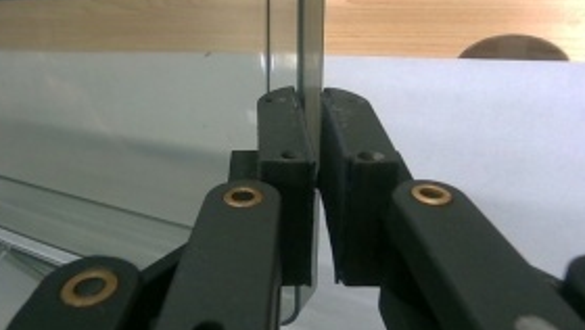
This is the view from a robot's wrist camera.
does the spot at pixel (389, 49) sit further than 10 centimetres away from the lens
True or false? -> True.
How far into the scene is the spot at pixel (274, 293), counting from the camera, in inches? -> 2.3 inches.
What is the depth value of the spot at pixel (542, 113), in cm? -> 17.2 centimetres.
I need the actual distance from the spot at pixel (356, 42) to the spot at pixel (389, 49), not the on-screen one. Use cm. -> 2.1 centimetres.
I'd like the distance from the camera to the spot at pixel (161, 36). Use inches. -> 5.3 inches.
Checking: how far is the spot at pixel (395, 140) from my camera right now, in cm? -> 18.3 centimetres.
